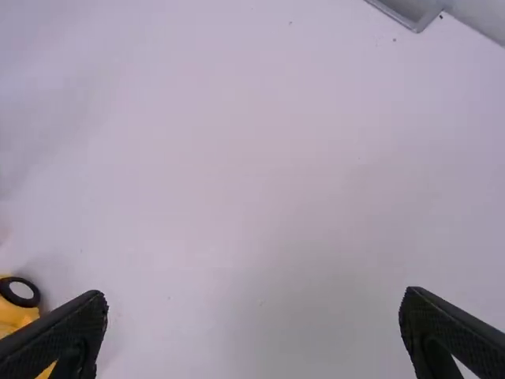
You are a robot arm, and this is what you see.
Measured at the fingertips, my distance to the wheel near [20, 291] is 8 inches.
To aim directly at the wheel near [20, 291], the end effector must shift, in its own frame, down.
